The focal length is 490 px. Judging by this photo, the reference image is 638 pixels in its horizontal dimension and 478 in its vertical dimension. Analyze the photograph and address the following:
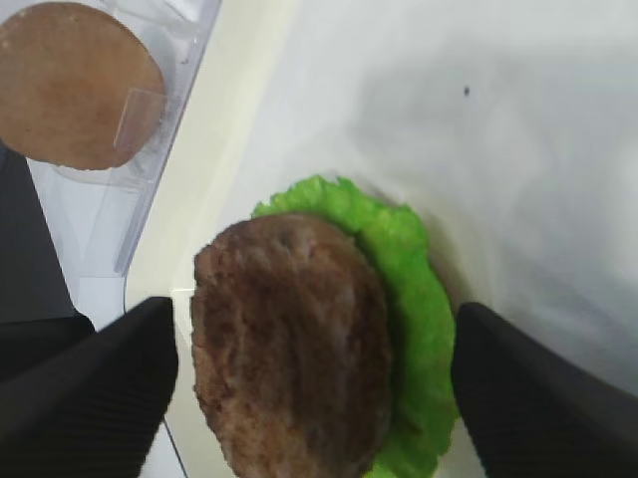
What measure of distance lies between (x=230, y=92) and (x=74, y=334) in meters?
0.303

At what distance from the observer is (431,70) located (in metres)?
0.164

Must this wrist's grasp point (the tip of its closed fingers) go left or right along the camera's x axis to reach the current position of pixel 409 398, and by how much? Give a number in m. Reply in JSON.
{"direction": "right", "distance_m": 0.026}

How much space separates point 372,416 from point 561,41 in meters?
0.116

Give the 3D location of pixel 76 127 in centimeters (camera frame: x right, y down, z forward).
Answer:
(-14.3, -5.6, 28.5)

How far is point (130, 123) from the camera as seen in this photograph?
11.59 inches

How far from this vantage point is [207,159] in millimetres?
256

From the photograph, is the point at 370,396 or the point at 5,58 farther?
the point at 5,58

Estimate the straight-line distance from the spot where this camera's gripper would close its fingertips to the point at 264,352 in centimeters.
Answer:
4.6

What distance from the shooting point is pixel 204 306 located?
0.181 metres

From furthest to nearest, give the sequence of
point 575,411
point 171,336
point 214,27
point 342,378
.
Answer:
point 214,27
point 342,378
point 171,336
point 575,411

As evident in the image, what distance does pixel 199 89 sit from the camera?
0.781 ft

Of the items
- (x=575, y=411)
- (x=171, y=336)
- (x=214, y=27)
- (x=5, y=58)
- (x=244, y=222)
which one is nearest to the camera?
(x=575, y=411)

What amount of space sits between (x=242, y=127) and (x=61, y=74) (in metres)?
0.110

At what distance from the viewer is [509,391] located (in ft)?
0.304

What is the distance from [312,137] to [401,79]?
0.049 m

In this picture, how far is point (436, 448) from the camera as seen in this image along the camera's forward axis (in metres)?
0.137

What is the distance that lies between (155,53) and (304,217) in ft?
0.686

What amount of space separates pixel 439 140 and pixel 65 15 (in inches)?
8.41

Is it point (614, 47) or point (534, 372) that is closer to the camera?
point (534, 372)

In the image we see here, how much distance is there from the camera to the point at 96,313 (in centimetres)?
39.5

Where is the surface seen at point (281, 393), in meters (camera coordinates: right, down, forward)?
(-0.013, 0.054, 0.154)

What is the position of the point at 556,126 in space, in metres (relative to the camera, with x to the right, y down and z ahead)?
(0.064, -0.027, 0.134)

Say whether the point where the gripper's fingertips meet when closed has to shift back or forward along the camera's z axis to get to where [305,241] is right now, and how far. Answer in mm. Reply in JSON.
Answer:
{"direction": "forward", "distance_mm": 24}

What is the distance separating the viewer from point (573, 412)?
0.072m

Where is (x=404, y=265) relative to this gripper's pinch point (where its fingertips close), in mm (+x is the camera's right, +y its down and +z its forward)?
(25, -13, 20)

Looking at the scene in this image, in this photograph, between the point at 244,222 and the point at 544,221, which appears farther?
the point at 244,222
